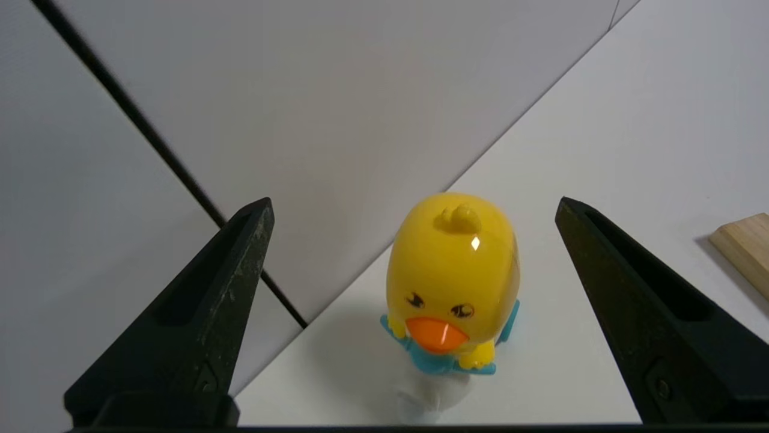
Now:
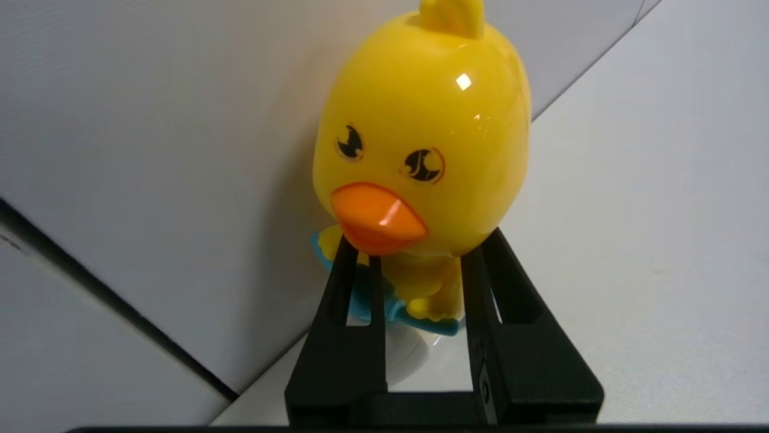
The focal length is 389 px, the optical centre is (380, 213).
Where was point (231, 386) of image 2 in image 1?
[304, 318]
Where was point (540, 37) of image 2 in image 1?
[513, 63]
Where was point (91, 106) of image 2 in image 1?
[253, 166]
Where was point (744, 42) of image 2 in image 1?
[705, 40]
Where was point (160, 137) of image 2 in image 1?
[279, 175]
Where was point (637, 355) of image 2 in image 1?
[572, 291]
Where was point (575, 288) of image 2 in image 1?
[534, 249]
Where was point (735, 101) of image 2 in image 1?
[684, 97]
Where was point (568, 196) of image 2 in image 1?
[537, 182]
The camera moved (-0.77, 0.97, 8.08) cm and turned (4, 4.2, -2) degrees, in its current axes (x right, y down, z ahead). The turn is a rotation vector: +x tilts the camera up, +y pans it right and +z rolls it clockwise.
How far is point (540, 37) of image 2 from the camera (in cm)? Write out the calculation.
In image 1: (513, 63)
Lens distortion: small
With the camera's turn undone = (513, 63) rotated by (-4, -4.2, 2) degrees = (484, 100)
Disparity in y = 100 − 37 = 63 px
Pixels from centre = 100 − 213 = -113 px
Depth = (focal length × move down − pixels from centre × move ahead) ÷ disparity = (389 × 0.97 − (-113) × 8.08) ÷ 63 = (377.33 − (-913.04)) ÷ 63 = 1290.37 ÷ 63 = 20.5 cm
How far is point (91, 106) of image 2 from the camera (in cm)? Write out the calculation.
In image 1: (253, 166)
Lens distortion: small
With the camera's turn undone = (253, 166) rotated by (-4, -4.2, 2) degrees = (223, 187)
Disparity in x = 223 − 91 = 132 px
Pixels from centre = 223 − 380 = -157 px
Depth = (focal length × move right − pixels from centre × move ahead) ÷ disparity = (389 × (-0.77) − (-157) × 8.08) ÷ 132 = (-299.53 − (-1268.56)) ÷ 132 = 969.03 ÷ 132 = 7.3 cm
